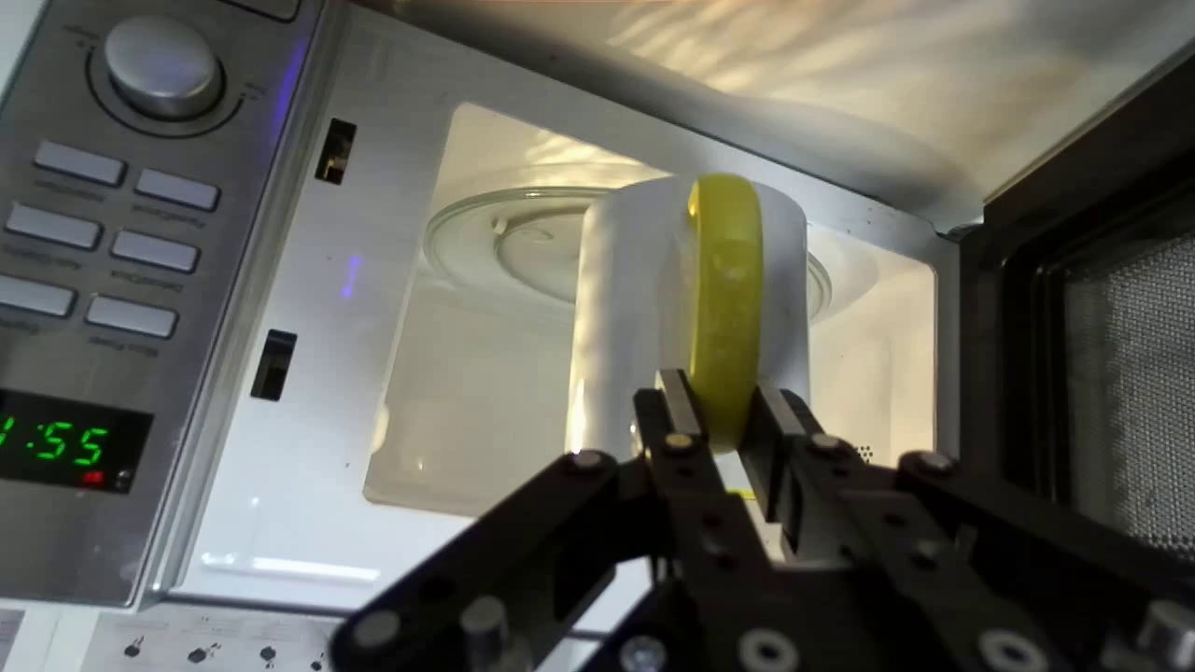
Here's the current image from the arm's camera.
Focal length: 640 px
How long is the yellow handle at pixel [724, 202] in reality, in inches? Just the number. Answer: 3
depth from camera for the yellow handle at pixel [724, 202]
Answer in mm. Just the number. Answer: 162
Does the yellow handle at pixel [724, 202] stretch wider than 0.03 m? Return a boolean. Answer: False
